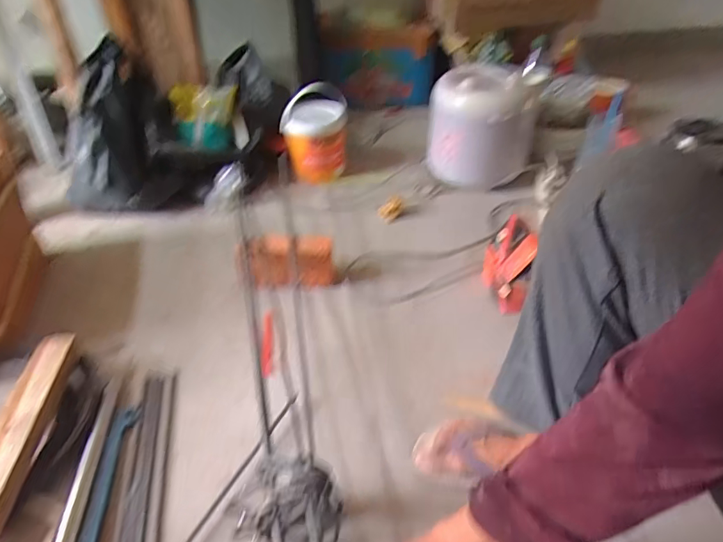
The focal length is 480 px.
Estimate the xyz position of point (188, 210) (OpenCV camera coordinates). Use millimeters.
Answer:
(-404, -141, 1111)

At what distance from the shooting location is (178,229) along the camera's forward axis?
3.444ft

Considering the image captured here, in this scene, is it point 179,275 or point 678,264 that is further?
point 179,275

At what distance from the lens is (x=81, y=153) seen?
104.5 centimetres

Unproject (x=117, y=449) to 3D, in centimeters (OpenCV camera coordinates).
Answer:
(-36.9, 27.0, 72.0)

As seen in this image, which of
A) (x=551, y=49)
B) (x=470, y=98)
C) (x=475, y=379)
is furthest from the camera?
(x=551, y=49)

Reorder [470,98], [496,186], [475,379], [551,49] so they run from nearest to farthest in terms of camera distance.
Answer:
[475,379] < [470,98] < [496,186] < [551,49]

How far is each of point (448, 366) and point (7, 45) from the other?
1295 mm

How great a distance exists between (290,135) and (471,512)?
96.8 centimetres

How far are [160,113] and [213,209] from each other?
23.5 centimetres

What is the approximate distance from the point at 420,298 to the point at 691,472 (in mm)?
632

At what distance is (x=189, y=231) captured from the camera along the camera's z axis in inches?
41.48

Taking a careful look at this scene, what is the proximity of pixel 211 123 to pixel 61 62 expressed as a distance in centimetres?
42.5

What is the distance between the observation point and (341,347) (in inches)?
33.58

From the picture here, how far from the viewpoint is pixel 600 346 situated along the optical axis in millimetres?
438

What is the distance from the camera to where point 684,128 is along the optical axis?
3.139ft

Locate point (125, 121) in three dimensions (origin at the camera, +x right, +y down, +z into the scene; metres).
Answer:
(-0.507, -0.322, 1.020)

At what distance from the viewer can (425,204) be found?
1.192 metres

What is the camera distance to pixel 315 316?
2.843ft

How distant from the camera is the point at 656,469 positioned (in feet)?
1.095

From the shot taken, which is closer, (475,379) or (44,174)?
(475,379)

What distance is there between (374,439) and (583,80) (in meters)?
1.243

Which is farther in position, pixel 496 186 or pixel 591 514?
pixel 496 186
